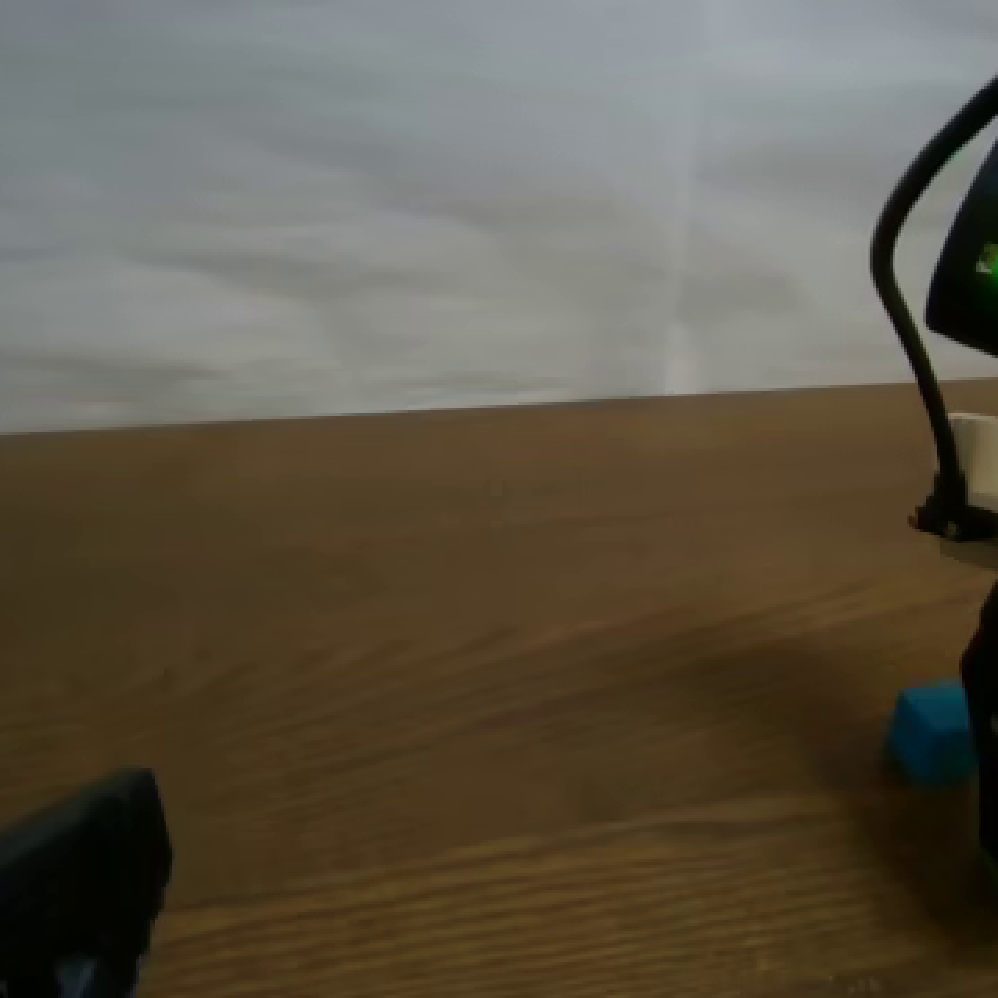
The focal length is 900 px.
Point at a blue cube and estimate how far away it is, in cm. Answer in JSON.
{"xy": [930, 724], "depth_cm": 34.6}
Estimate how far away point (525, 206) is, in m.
0.597
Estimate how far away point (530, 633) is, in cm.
42.3
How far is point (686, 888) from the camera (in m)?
0.303
